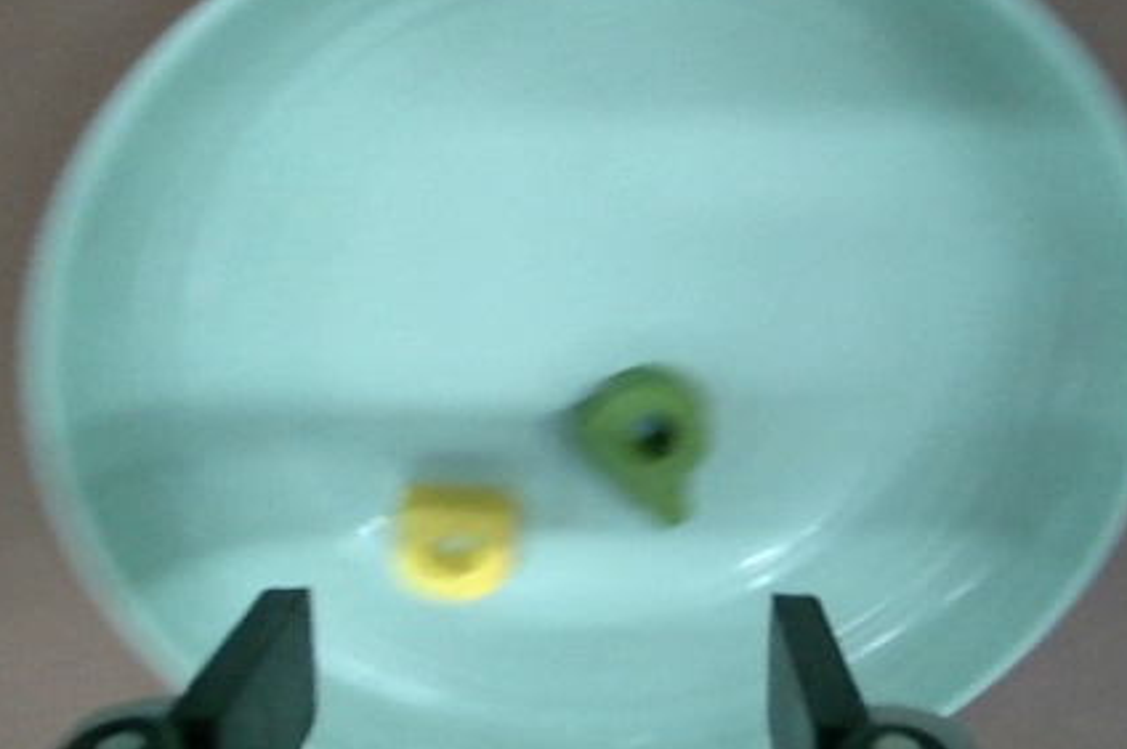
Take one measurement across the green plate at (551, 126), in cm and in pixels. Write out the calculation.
Real size: about 19.6 cm
Edges: (86, 577), (1110, 93)
Size in pixels = sqrt((1110 - 86)^2 + (577 - 93)^2) = 1133 px
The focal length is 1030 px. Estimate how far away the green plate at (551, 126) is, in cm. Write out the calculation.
Distance from the camera = focal length * real size / size in pixels = 1030 * 19.6 / 1133 = 17.8 cm
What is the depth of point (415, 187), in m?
0.182
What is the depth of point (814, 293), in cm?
19.7
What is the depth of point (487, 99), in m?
0.176
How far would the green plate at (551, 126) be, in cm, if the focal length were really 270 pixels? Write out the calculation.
Distance from the camera = focal length * real size / size in pixels = 270 * 19.6 / 1133 = 4.7 cm
